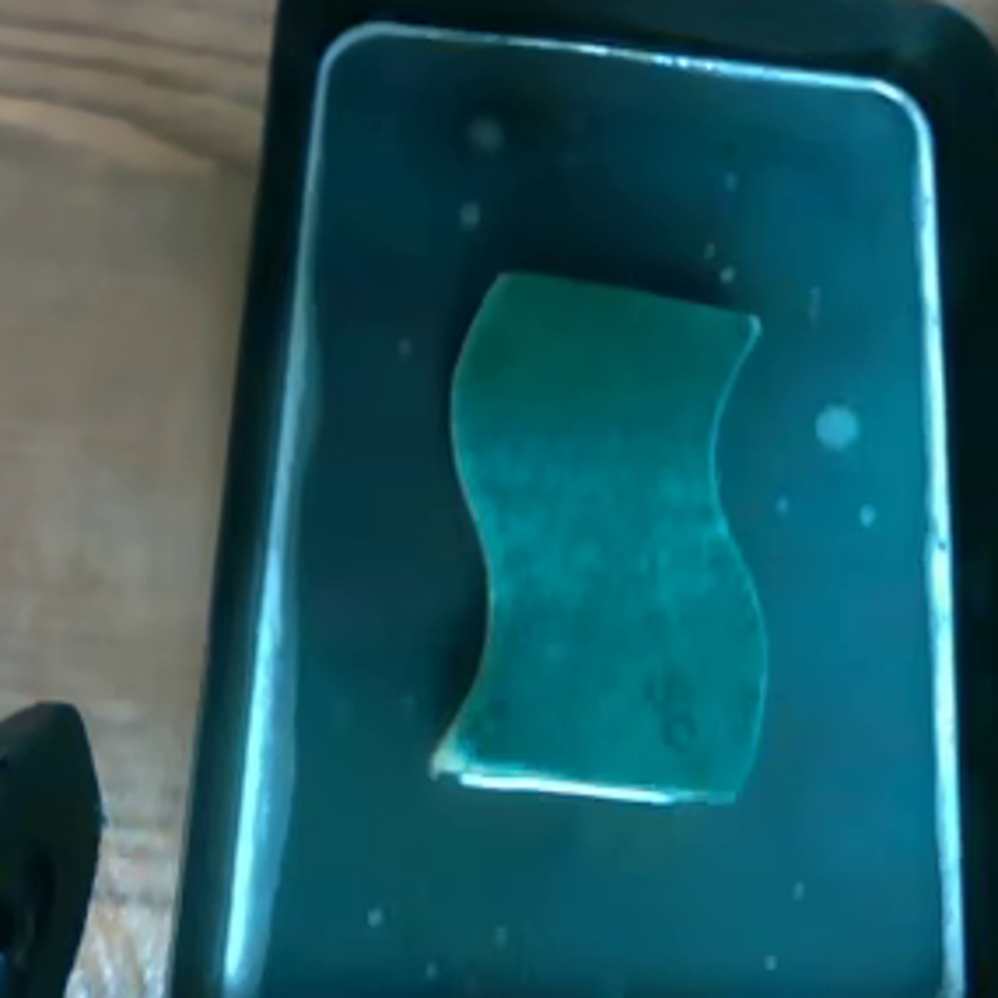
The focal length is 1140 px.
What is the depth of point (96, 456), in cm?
27.3
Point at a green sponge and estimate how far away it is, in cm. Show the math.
Position in the image: (614, 705)
Opposite edges: (595, 794), (623, 290)
Apparent size = √((623 − 595)² + (794 − 290)²) = 505 px
Real size ≈ 11.6 cm
Depth = focal length × real size / apparent size = 1140 × 11.6 / 505 = 26.2 cm
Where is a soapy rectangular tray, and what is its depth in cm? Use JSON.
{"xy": [709, 138], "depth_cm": 31.7}
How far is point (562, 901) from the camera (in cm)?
26.4
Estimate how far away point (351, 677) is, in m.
0.27
